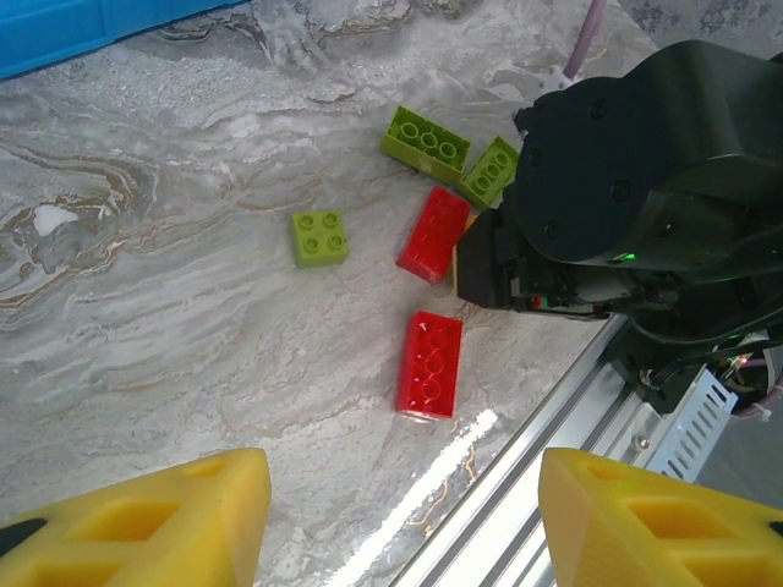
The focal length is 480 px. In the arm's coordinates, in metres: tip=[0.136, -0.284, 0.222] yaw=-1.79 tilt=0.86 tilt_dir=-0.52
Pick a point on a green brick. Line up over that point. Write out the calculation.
Green brick: pixel (425, 146)
Going straight down, the gripper lands at: (287, 476)
Offset right in the image: about 0.077 m
Offset up in the image: about 0.228 m
Image right, in the arm's axes = (cos(yaw), sin(yaw)) = (cos(-1.79), sin(-1.79)) = (-0.217, -0.976)
Image up, in the arm's axes = (-sin(yaw), cos(yaw)) = (0.976, -0.217)
Move = offset right * image right + offset up * image up = 0.077 * (-0.217, -0.976) + 0.228 * (0.976, -0.217) = (0.206, -0.125) m
Target = tip + move = (0.136, -0.284) + (0.206, -0.125) = (0.342, -0.409) m
Length of the move = sqrt(0.206^2 + (-0.125)^2) = 0.241 m
Already lined up (within 0.02 m)? 0.241 >= 0.02, so no
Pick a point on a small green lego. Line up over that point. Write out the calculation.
Small green lego: pixel (491, 174)
Going straight down, the gripper lands at: (287, 476)
Offset right in the image: about 0.140 m
Offset up in the image: about 0.228 m
Image right, in the arm's axes = (cos(yaw), sin(yaw)) = (cos(-1.79), sin(-1.79)) = (-0.217, -0.976)
Image up, in the arm's axes = (-sin(yaw), cos(yaw)) = (0.976, -0.217)
Move = offset right * image right + offset up * image up = 0.140 * (-0.217, -0.976) + 0.228 * (0.976, -0.217) = (0.192, -0.186) m
Target = tip + move = (0.136, -0.284) + (0.192, -0.186) = (0.328, -0.470) m
Length of the move = sqrt(0.192^2 + (-0.186)^2) = 0.267 m
Already lined up (within 0.02 m)? 0.267 >= 0.02, so no
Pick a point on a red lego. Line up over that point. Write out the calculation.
Red lego: pixel (438, 229)
Going straight down, the gripper lands at: (287, 476)
Offset right in the image: about 0.088 m
Offset up in the image: about 0.164 m
Image right, in the arm's axes = (cos(yaw), sin(yaw)) = (cos(-1.79), sin(-1.79)) = (-0.217, -0.976)
Image up, in the arm's axes = (-sin(yaw), cos(yaw)) = (0.976, -0.217)
Move = offset right * image right + offset up * image up = 0.088 * (-0.217, -0.976) + 0.164 * (0.976, -0.217) = (0.141, -0.121) m
Target = tip + move = (0.136, -0.284) + (0.141, -0.121) = (0.277, -0.405) m
Length of the move = sqrt(0.141^2 + (-0.121)^2) = 0.186 m
Already lined up (within 0.02 m)? 0.186 >= 0.02, so no
